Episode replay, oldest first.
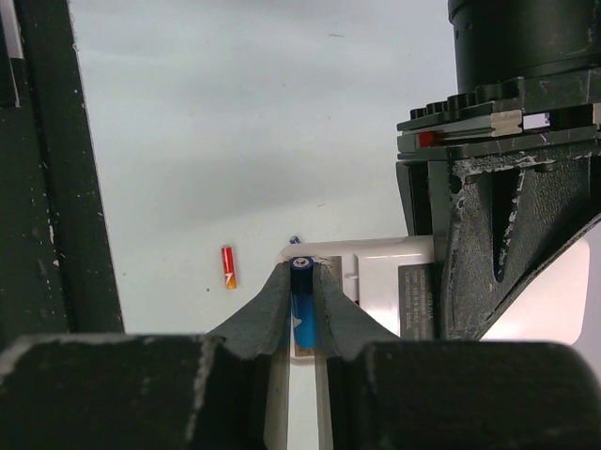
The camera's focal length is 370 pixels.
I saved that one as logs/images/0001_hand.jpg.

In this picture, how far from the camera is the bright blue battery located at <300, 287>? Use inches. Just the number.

4.4

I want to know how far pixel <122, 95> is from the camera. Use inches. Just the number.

13.6

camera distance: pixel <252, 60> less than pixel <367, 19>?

yes

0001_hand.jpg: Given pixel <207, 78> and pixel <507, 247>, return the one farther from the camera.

pixel <207, 78>

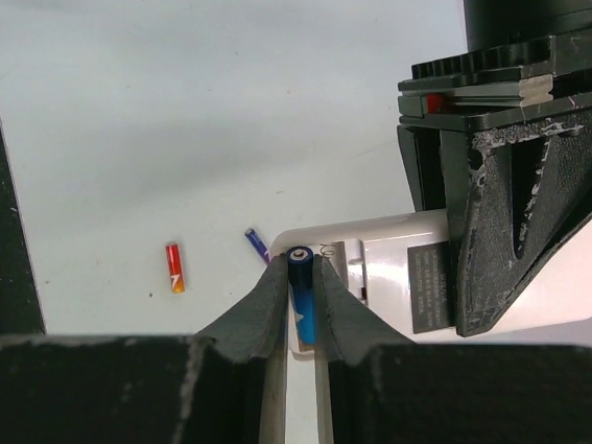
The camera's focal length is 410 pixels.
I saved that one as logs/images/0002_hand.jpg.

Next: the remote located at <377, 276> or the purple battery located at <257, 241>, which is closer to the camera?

remote

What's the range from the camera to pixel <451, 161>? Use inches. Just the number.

5.7

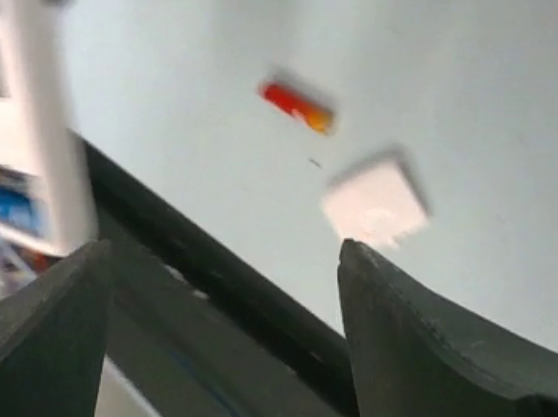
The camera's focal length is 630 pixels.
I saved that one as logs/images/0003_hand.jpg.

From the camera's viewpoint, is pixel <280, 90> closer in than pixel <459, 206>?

no

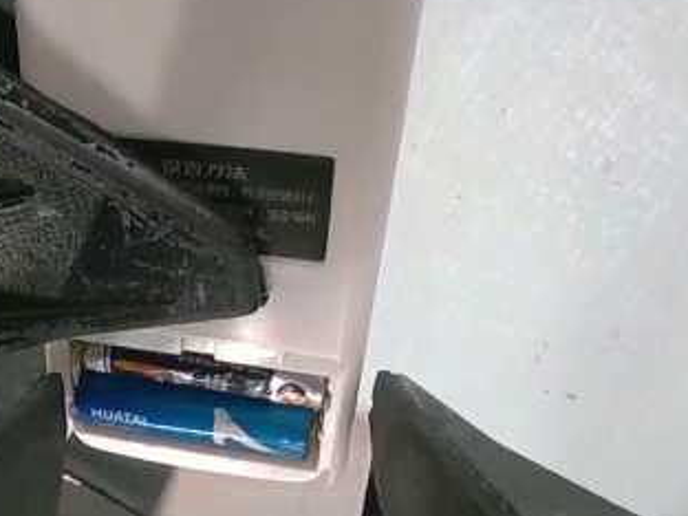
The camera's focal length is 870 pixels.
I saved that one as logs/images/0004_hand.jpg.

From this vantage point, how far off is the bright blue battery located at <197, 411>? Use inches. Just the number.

5.6

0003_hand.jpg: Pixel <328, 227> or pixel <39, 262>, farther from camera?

pixel <39, 262>

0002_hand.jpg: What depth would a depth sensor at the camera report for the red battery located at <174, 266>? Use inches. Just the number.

14.2

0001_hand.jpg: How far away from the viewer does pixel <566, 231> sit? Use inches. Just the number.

5.3

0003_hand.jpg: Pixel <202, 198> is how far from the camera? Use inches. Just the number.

15.3

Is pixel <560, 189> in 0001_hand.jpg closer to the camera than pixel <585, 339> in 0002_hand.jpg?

yes

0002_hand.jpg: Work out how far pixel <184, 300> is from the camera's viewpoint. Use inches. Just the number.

14.6

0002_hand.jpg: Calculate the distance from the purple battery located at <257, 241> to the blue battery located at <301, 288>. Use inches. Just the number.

11.1

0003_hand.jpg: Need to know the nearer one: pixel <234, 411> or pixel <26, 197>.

pixel <26, 197>

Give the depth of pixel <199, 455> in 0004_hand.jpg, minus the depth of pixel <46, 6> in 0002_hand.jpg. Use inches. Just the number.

-6.7

